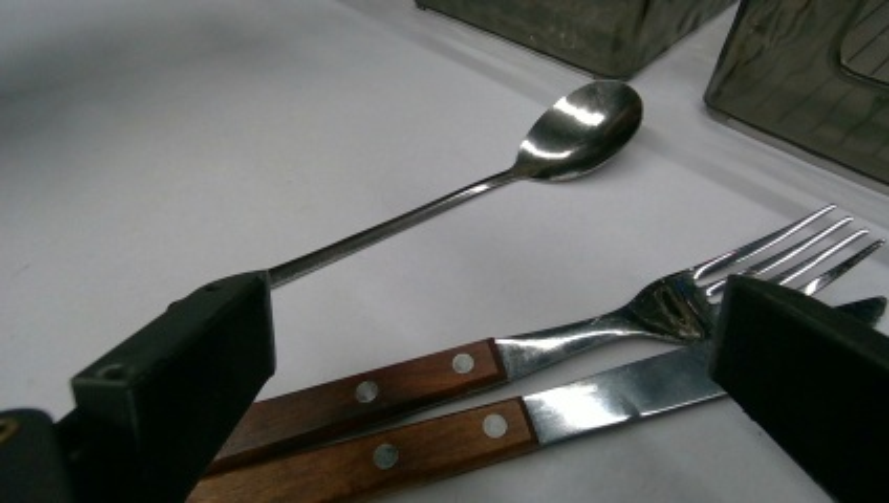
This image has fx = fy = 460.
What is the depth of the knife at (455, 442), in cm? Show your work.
True size ≈ 1.3 cm
Endpoints: (448, 416), (463, 470)
Apparent size = √((463 - 448)² + (470 - 416)²) = 56 px
Depth = focal length × true size / apparent size = 460 × 1.3 / 56 = 10.7 cm
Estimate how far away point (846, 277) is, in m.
0.134
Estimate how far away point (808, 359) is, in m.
0.067
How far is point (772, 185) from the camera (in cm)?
15.8
